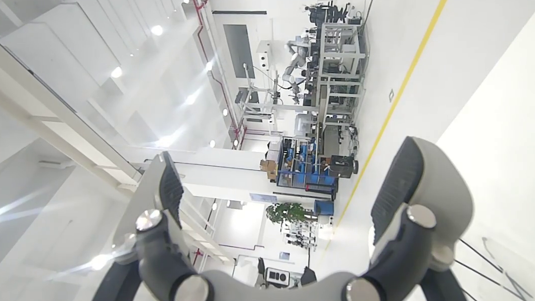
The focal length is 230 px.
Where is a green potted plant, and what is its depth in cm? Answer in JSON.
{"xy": [285, 212], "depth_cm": 602.8}
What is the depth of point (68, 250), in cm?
489.0
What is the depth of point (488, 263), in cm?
31.3
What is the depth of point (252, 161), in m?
6.143
